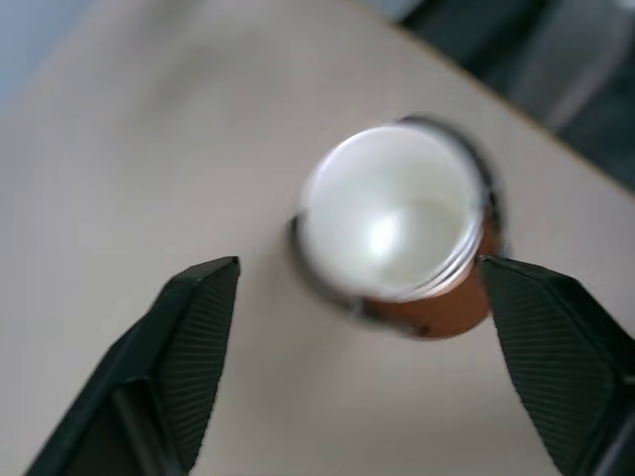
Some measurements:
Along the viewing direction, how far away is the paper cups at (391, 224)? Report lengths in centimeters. Around 20.9 cm
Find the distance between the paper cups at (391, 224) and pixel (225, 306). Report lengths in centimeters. Around 13.5 cm
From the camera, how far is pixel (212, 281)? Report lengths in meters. Around 0.081 m
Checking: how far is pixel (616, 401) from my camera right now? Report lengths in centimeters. Around 5.9 cm
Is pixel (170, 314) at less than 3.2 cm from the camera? No
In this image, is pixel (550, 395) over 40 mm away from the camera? Yes
